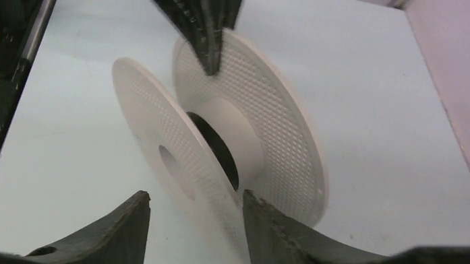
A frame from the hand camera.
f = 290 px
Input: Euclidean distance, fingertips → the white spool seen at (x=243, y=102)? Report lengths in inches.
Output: 3.6
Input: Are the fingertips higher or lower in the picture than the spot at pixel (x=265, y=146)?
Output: lower
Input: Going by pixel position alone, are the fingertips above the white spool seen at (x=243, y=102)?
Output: no
